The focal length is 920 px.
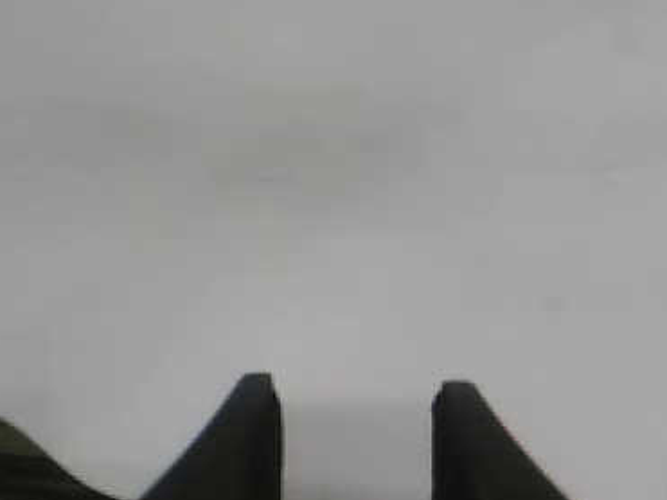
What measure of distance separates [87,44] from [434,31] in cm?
12.2

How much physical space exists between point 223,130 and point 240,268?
49 millimetres

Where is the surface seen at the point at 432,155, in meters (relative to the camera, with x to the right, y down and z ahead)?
(0.034, -0.032, 0.312)

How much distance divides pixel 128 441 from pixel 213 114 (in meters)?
0.111

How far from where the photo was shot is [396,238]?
307mm

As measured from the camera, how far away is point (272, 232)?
1.008 feet

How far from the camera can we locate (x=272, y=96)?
31.8cm

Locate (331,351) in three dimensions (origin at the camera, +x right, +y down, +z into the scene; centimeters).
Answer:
(-0.1, 3.3, 30.1)

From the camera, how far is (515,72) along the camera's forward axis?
318 mm

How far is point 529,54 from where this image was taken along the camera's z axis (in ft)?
1.047

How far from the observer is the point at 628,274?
0.303 meters

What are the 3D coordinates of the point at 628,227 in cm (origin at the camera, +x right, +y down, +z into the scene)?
(9.8, -0.8, 30.5)

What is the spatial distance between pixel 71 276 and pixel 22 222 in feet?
0.082

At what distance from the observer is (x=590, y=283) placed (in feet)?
0.992

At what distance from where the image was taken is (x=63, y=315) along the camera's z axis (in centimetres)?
30.4

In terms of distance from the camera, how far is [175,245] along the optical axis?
1.009 ft

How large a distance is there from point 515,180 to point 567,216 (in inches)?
0.83

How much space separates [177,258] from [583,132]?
0.144 metres
